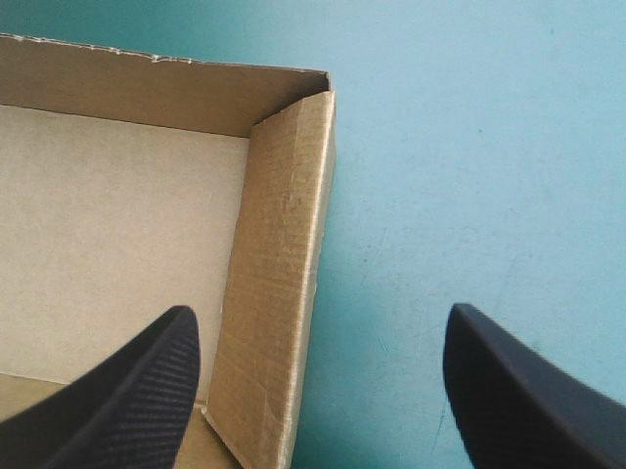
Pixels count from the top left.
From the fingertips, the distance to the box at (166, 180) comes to 23.0 cm.
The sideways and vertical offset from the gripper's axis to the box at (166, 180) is 9.9 cm left and 2.1 cm down.
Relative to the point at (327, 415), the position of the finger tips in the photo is higher.
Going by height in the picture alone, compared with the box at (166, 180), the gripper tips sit lower.
